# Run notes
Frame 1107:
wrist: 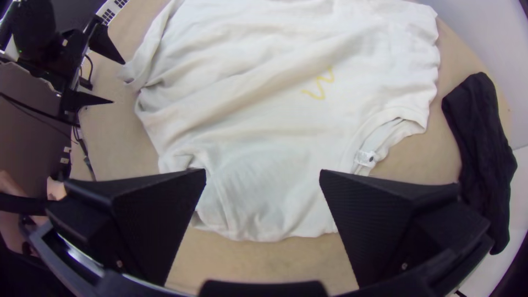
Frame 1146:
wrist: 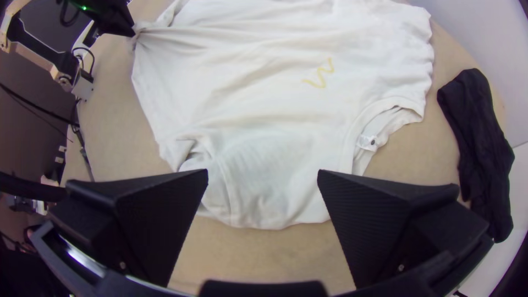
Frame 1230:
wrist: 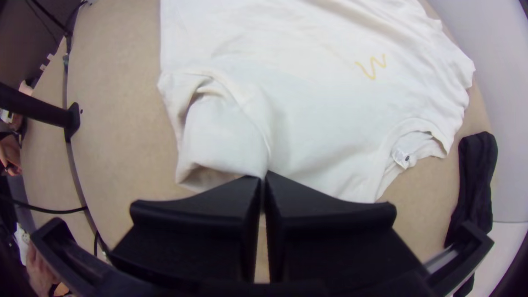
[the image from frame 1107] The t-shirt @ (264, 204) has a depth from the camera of 21.8 cm.
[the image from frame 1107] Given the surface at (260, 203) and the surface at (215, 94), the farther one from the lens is the surface at (215, 94).
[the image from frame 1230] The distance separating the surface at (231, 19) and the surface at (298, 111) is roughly 13.6 cm.
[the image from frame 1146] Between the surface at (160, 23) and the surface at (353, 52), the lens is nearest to the surface at (353, 52).
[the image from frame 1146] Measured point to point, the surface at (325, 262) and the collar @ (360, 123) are 18.2 cm apart.
